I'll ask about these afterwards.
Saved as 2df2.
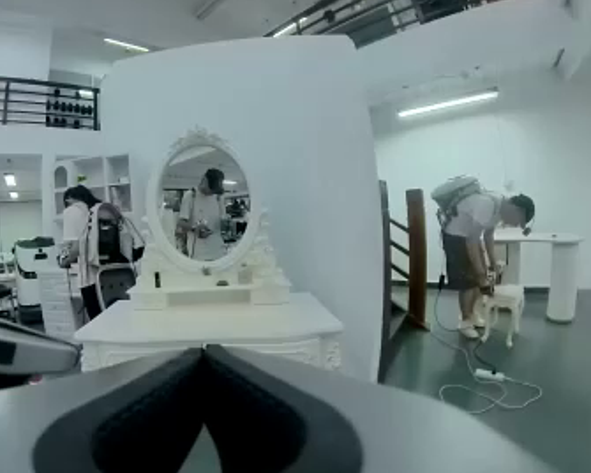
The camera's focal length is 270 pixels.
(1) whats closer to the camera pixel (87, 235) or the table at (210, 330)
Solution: The table at (210, 330)
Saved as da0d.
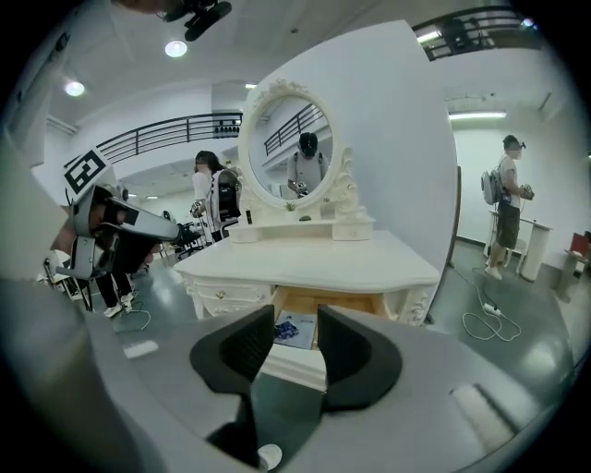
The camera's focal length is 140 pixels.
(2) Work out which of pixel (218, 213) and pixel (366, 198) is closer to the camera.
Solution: Pixel (366, 198)
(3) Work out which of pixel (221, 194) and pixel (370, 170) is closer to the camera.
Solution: Pixel (370, 170)
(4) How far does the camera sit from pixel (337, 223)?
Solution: About 0.56 meters
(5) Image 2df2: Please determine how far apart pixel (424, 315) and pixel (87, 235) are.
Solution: About 3.04 meters
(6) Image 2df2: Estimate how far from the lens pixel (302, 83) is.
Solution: About 1.36 meters
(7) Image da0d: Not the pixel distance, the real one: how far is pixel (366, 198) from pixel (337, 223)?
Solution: About 0.32 meters
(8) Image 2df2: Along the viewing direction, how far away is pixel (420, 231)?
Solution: About 2.68 meters
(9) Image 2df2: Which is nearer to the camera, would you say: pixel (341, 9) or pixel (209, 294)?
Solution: Pixel (209, 294)
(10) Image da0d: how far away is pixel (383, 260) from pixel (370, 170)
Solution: About 0.53 meters
